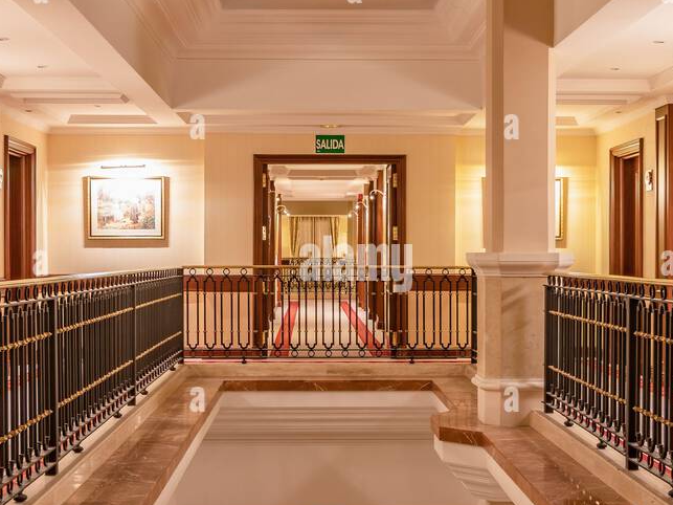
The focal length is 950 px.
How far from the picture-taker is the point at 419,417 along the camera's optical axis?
9.72m

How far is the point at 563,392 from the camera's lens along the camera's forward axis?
6.88 metres

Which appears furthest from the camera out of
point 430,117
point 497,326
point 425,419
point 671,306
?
point 430,117

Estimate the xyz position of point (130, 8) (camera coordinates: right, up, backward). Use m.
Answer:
(-1.77, 2.08, -8.31)

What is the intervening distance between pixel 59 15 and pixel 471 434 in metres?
4.19

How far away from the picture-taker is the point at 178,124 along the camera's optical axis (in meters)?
12.3

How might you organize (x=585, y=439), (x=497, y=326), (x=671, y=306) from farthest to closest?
(x=497, y=326)
(x=585, y=439)
(x=671, y=306)

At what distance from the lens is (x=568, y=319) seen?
677cm

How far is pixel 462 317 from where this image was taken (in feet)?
43.2

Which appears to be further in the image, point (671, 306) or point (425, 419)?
point (425, 419)

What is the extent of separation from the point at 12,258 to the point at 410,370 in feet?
19.1

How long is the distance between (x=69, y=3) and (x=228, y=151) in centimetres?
632

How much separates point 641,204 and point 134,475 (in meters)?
8.44

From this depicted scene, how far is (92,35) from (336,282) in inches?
168

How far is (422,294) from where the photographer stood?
433 inches

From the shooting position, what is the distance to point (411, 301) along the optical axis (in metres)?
12.7

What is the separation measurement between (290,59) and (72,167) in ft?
14.7

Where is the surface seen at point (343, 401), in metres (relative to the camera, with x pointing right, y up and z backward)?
(0.08, -1.53, -9.59)

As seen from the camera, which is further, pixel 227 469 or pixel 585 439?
pixel 227 469

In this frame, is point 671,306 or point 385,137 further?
point 385,137

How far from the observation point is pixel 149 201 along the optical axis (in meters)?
13.4

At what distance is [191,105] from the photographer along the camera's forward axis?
10.7m

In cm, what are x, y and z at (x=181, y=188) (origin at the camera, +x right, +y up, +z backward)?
(-217, 89, -1339)
